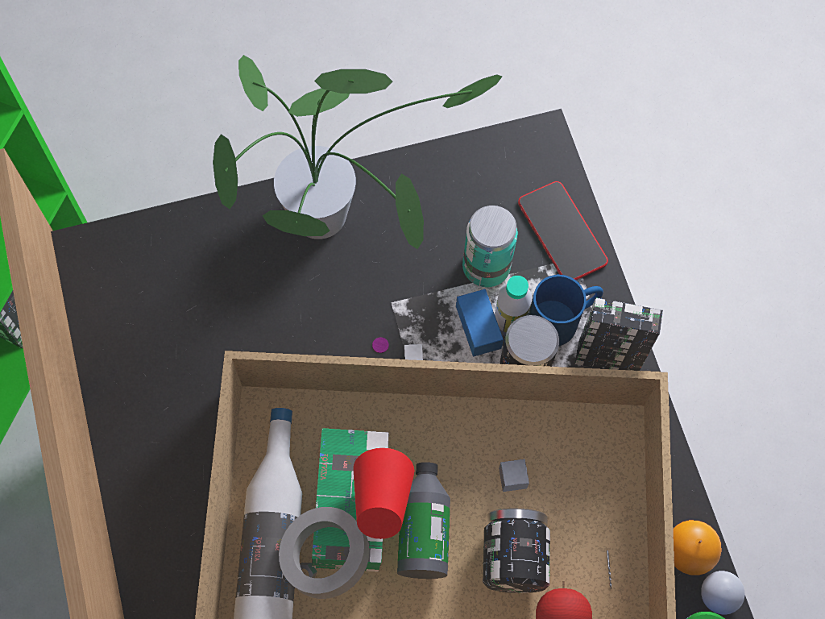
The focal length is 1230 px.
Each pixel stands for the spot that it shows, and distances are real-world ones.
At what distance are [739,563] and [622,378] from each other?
3.449 feet

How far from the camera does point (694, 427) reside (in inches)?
104.23

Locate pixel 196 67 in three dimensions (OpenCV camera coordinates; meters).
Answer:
(-0.521, -0.586, 2.975)

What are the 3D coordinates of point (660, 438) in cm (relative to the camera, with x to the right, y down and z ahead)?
(33.0, 17.2, 163.9)

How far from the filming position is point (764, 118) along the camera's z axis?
115.72 inches

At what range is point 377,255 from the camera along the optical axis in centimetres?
185.4

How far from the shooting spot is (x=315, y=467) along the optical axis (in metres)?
1.727

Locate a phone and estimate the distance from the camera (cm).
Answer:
(562, 231), 186.3 cm

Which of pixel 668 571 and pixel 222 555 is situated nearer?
pixel 668 571

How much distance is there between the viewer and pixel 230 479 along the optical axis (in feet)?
5.569

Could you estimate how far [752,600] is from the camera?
98.84 inches

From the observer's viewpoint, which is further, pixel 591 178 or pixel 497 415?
pixel 591 178

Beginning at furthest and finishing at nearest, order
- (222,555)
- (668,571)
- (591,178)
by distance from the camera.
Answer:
(591,178), (222,555), (668,571)

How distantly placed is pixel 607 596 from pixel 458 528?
8.68 inches

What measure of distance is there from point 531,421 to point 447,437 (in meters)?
0.122

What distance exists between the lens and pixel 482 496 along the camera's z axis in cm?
171.4

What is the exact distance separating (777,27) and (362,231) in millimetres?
1629

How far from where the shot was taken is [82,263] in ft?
6.050
